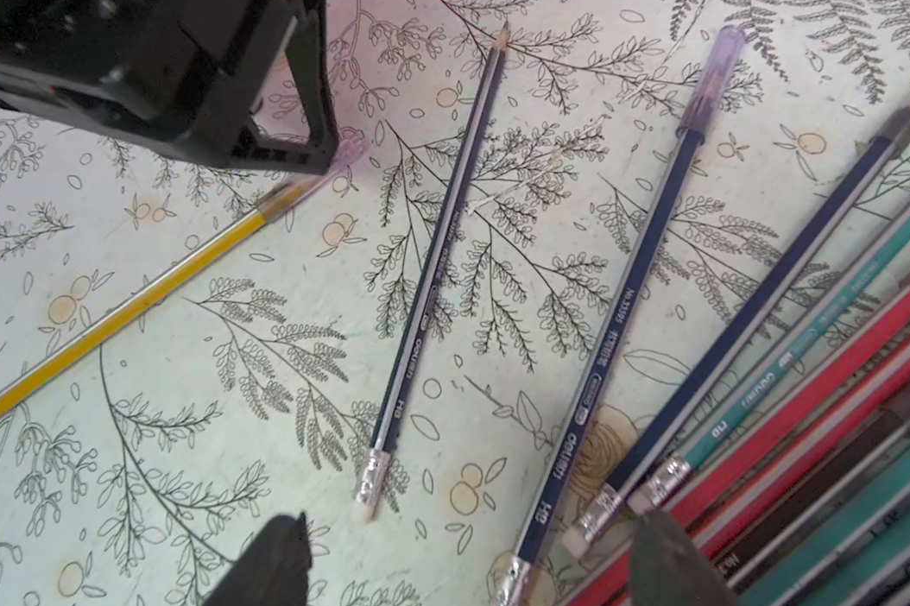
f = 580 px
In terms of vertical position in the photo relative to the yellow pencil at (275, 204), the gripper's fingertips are further down.
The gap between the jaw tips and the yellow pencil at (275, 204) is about 17cm.
